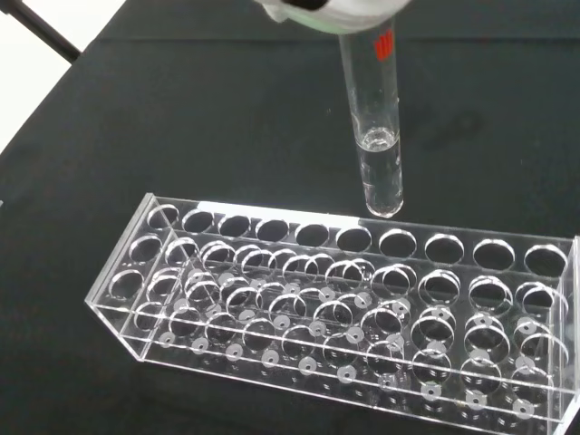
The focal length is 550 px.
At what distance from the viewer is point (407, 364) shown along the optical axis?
325 millimetres

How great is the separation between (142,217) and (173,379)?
108 mm

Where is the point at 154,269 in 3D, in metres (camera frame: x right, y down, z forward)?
(-0.097, 0.036, 0.391)

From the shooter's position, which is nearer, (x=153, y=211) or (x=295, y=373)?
(x=295, y=373)

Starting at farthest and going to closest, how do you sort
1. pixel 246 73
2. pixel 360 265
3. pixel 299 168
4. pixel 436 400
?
pixel 246 73, pixel 299 168, pixel 360 265, pixel 436 400

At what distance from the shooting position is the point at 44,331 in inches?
15.04

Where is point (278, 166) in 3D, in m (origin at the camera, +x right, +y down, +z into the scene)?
(-0.011, -0.043, 0.452)

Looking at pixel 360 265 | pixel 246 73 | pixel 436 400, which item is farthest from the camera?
pixel 246 73

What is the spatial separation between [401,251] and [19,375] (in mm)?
263

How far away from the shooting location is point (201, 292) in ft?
1.246

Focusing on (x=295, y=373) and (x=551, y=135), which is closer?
(x=295, y=373)

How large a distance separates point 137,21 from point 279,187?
336 millimetres

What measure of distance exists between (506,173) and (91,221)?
32.1cm

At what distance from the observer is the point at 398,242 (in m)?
0.380

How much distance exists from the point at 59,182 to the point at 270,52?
23.9 centimetres

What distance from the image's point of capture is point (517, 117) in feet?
1.457

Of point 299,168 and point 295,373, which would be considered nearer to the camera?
point 295,373

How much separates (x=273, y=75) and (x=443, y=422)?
1.163 ft

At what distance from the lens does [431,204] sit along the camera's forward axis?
400 millimetres

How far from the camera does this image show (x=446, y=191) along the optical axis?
406mm

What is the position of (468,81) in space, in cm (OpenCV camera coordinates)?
(15.2, -11.9, 48.2)

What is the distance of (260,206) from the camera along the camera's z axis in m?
0.424

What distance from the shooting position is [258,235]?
40.3 centimetres
